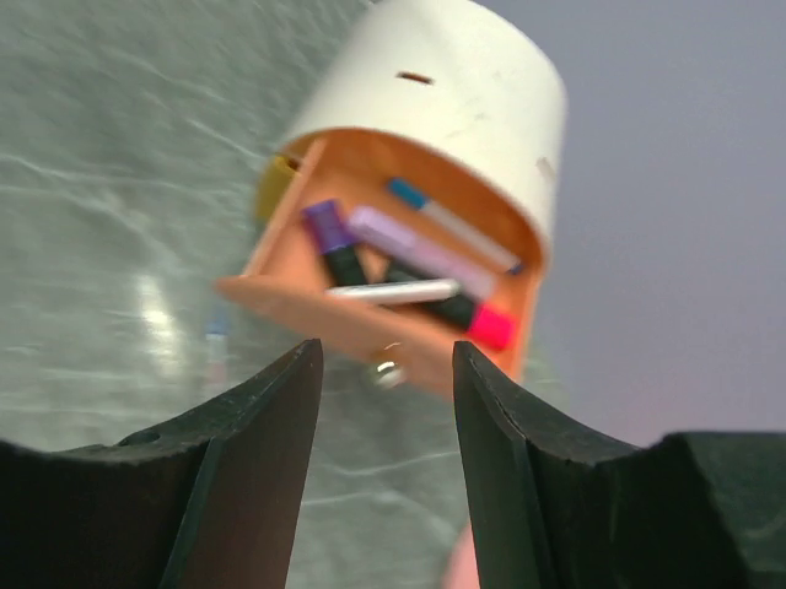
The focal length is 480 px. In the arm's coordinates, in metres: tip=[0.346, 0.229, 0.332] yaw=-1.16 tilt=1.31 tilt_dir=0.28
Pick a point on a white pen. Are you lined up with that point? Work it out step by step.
White pen: at (424, 291)
Going straight down, the gripper lands at: (238, 445)
Gap right in the image ≈ 0.082 m
Gap up in the image ≈ 0.086 m
Image right, in the arm's axes = (cos(yaw), sin(yaw)) = (cos(-1.16), sin(-1.16)) = (0.399, -0.917)
Image up, in the arm's axes = (-sin(yaw), cos(yaw)) = (0.917, 0.399)
Move = gap right × image right + gap up × image up = 0.082 × (0.399, -0.917) + 0.086 × (0.917, 0.399) = (0.112, -0.041) m
Goal = tip + move = (0.346, 0.229) + (0.112, -0.041) = (0.458, 0.188) m
Length of the move = √(0.112² + (-0.041)²) = 0.119 m
Lined up (within 0.02 m)? 0.119 ≥ 0.02, so no
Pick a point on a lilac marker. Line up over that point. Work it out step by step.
Lilac marker: at (372, 226)
Going straight down, the gripper lands at: (238, 445)
Gap right in the image ≈ 0.044 m
Gap up in the image ≈ 0.126 m
Image right, in the arm's axes = (cos(yaw), sin(yaw)) = (cos(-1.16), sin(-1.16)) = (0.399, -0.917)
Image up, in the arm's axes = (-sin(yaw), cos(yaw)) = (0.917, 0.399)
Move = gap right × image right + gap up × image up = 0.044 × (0.399, -0.917) + 0.126 × (0.917, 0.399) = (0.133, 0.010) m
Goal = tip + move = (0.346, 0.229) + (0.133, 0.010) = (0.479, 0.239) m
Length of the move = √(0.133² + 0.010²) = 0.133 m
Lined up to begin with (within 0.02 m)? 0.133 ≥ 0.02, so no
